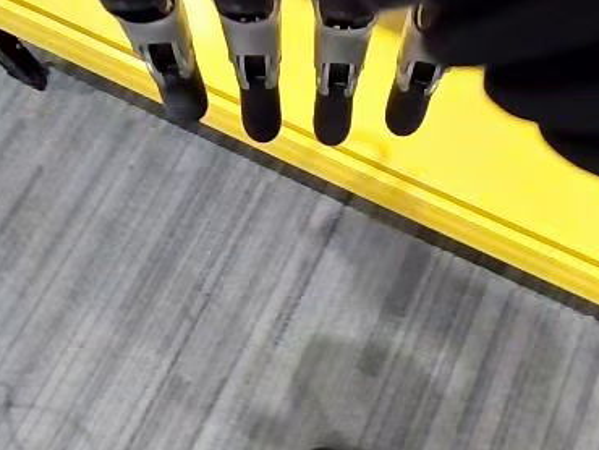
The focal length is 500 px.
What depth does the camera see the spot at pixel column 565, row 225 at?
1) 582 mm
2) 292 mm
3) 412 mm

3) 412 mm

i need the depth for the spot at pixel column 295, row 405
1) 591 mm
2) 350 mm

1) 591 mm

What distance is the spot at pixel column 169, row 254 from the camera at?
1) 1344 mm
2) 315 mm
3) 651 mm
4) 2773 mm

3) 651 mm

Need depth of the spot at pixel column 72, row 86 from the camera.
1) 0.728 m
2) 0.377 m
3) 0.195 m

1) 0.728 m

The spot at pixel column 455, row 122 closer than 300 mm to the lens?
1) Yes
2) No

2) No

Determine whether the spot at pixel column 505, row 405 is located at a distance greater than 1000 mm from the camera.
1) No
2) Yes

1) No

